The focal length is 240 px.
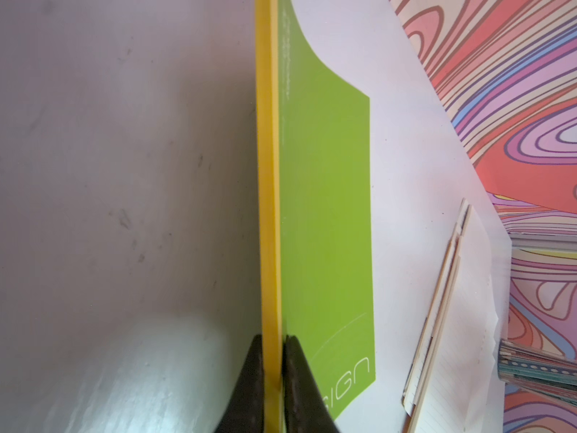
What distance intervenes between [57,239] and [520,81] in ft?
1.537

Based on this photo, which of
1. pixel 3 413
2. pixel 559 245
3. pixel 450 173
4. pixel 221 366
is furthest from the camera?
pixel 559 245

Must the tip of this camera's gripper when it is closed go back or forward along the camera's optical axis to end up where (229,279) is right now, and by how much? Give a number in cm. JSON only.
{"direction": "forward", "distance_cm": 2.2}

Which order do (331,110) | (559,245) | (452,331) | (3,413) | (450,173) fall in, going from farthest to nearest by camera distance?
(559,245) → (450,173) → (452,331) → (331,110) → (3,413)

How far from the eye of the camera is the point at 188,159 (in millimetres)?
104

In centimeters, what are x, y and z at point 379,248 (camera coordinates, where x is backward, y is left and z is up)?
(-21.6, -7.8, -2.6)

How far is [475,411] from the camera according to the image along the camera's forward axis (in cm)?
40.3

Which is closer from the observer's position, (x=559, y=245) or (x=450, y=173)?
(x=450, y=173)

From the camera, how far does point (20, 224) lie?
69 mm

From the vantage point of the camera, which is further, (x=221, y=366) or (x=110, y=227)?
(x=221, y=366)

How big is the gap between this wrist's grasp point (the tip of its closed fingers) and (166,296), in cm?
4.8

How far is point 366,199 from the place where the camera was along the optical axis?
20.1 centimetres

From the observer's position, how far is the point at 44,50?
0.072m

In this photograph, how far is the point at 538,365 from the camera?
525 mm

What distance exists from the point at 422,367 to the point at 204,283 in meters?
0.277

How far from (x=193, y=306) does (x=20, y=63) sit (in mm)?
98

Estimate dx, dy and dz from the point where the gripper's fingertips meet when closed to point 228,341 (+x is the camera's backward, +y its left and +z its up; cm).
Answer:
(-2.1, 2.4, -0.8)

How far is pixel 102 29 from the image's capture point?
3.24 inches

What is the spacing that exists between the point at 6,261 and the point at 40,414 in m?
0.047

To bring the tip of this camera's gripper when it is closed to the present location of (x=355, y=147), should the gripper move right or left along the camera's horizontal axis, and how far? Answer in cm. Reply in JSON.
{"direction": "right", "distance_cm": 5.6}

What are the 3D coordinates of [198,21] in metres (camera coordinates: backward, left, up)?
(-0.106, 0.041, 0.082)

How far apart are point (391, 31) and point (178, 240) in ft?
0.843

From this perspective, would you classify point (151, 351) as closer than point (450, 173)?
Yes

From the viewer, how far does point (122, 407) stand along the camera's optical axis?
8.8 centimetres

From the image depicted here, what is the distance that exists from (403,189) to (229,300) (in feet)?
0.666

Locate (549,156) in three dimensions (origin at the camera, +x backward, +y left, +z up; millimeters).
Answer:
(-429, -432, 93)

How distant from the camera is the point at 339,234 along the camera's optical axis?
0.168 meters
